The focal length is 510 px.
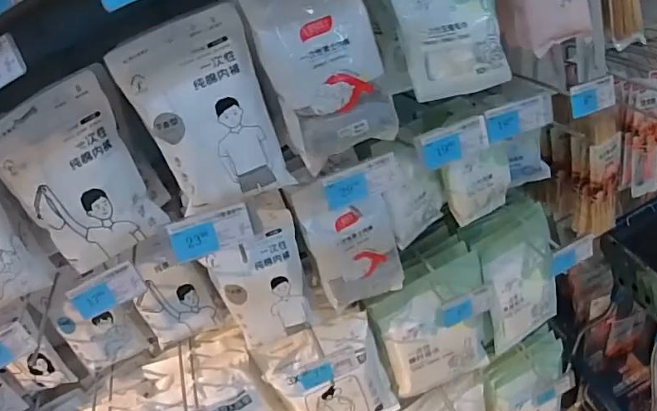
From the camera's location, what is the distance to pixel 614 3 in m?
0.67

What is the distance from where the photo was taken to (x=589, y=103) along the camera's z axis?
55.8 centimetres

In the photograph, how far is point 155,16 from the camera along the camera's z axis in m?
0.77

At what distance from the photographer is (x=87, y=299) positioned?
47.0 centimetres

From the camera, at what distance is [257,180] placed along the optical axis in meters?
0.54

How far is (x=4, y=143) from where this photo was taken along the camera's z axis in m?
0.46

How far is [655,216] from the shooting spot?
1.00 m
